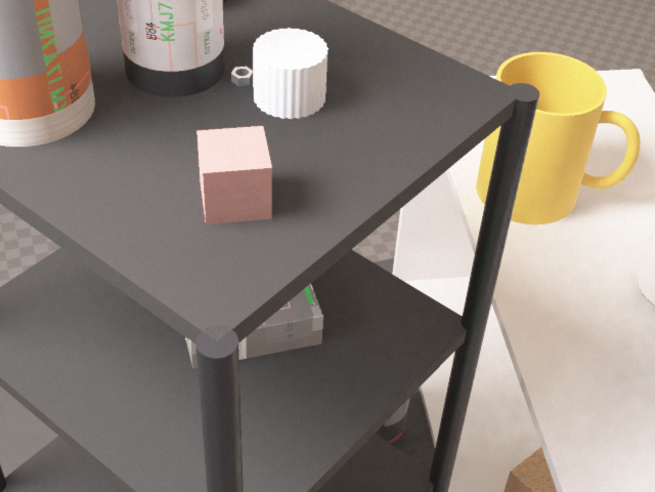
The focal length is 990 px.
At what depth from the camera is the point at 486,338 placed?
3.536 feet

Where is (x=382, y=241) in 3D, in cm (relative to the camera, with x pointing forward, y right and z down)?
(247.0, 13.7, -1.2)

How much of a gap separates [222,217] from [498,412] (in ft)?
2.15

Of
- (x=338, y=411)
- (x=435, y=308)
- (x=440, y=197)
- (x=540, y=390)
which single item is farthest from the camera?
(x=440, y=197)

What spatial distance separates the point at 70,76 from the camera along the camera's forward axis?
17.35 inches

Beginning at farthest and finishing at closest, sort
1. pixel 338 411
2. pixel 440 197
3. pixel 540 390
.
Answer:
1. pixel 440 197
2. pixel 540 390
3. pixel 338 411

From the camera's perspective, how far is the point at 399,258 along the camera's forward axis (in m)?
1.11

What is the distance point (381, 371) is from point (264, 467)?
9.5cm

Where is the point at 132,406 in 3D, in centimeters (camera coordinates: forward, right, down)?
(56.3, -11.1, 9.1)

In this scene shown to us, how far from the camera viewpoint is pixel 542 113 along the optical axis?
73.4cm

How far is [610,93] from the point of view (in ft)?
3.11

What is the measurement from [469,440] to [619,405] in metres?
0.32

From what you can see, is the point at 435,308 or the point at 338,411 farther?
the point at 435,308

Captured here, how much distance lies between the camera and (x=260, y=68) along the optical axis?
46.2 centimetres

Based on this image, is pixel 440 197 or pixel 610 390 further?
pixel 440 197

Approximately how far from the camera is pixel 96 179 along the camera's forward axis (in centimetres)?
43.6

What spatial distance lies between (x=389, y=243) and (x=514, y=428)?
58.49 inches

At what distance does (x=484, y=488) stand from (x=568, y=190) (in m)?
0.32

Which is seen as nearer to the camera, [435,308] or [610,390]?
[435,308]

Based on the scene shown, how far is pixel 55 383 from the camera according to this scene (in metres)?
0.57

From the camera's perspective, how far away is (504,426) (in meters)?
0.99

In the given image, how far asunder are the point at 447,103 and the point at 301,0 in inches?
4.67

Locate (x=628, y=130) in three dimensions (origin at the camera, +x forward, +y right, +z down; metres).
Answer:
(0.763, 0.233, -0.089)
